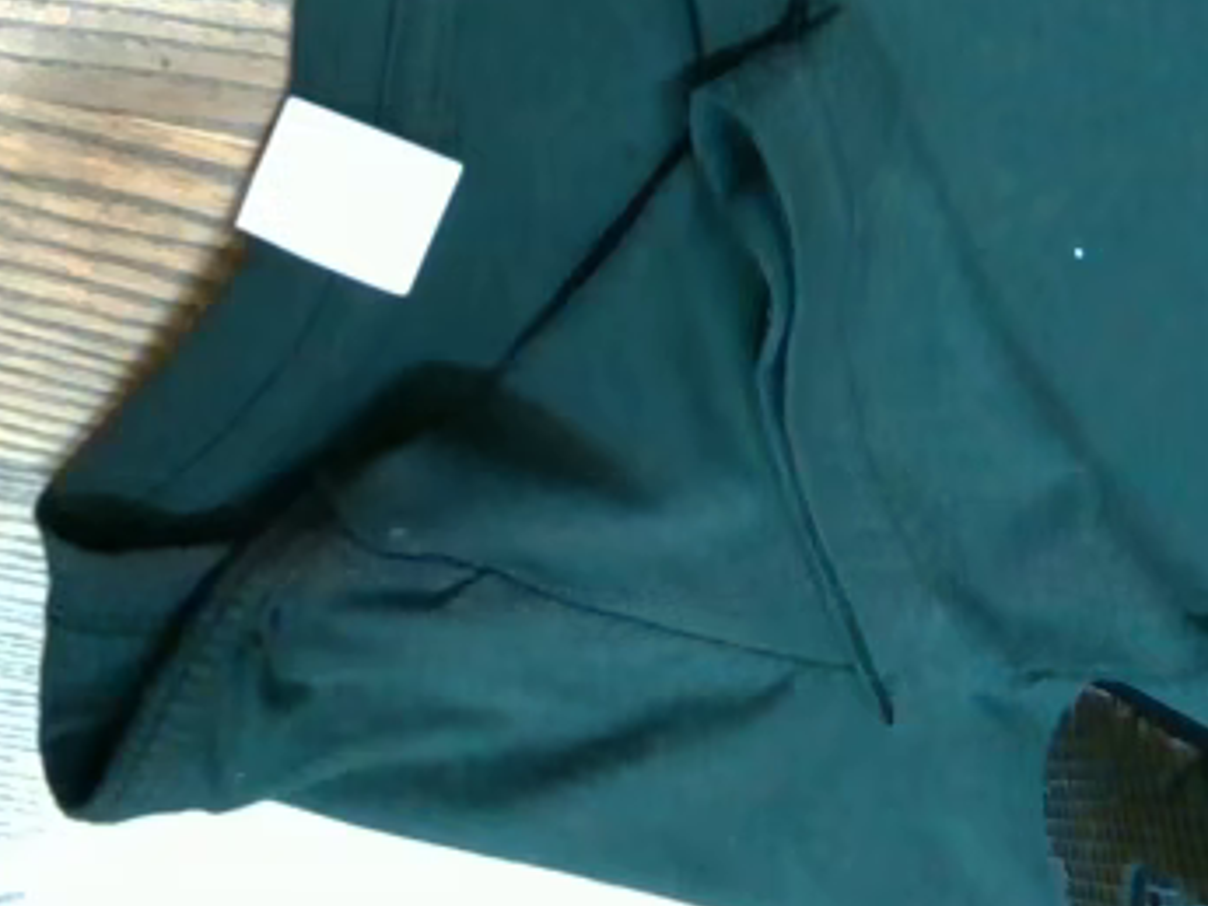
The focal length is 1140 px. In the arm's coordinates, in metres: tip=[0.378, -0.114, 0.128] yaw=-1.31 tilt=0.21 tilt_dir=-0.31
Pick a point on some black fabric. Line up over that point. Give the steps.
Black fabric: pixel (999, 348)
Spot straight below the gripper: (437, 300)
Gap right in the image ≈ 0.117 m
Gap up in the image ≈ -0.012 m
Image right, in the arm's axes = (cos(yaw), sin(yaw)) = (cos(-1.31), sin(-1.31)) = (0.258, -0.966)
Image up, in the arm's axes = (-sin(yaw), cos(yaw)) = (0.966, 0.258)
Move = gap right × image right + gap up × image up = 0.117 × (0.258, -0.966) + (-0.012) × (0.966, 0.258) = (0.019, -0.116) m
New position = tip + move = (0.378, -0.114) + (0.019, -0.116) = (0.397, -0.230) m
Length of the move = √(0.019² + (-0.116)²) = 0.118 m
Lined up before moving (within 0.02 m)? 0.118 ≥ 0.02, so no
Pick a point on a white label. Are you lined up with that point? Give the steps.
White label: pixel (348, 197)
Spot straight below the gripper: (437, 300)
Gap right in the image ≈ -0.017 m
Gap up in the image ≈ 0.021 m
Image right, in the arm's axes = (cos(yaw), sin(yaw)) = (cos(-1.31), sin(-1.31)) = (0.258, -0.966)
Image up, in the arm's axes = (-sin(yaw), cos(yaw)) = (0.966, 0.258)
Move = gap right × image right + gap up × image up = -0.017 × (0.258, -0.966) + 0.021 × (0.966, 0.258) = (0.016, 0.022) m
New position = tip + move = (0.378, -0.114) + (0.016, 0.022) = (0.394, -0.092) m
Length of the move = √(0.016² + 0.022²) = 0.027 m
Lined up (within 0.02 m)? 0.027 ≥ 0.02, so no
